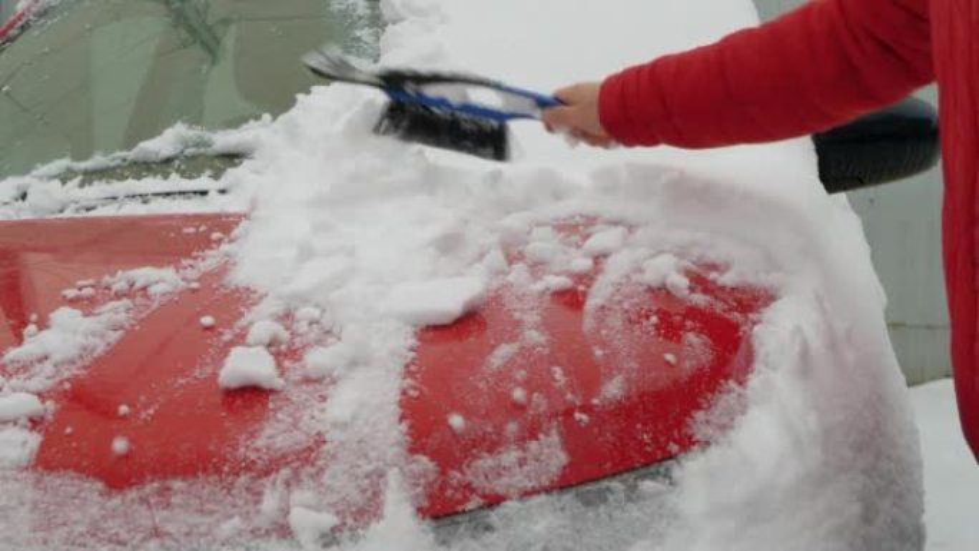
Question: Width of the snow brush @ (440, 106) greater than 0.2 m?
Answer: nope

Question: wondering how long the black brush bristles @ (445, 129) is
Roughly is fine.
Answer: 0.2 m

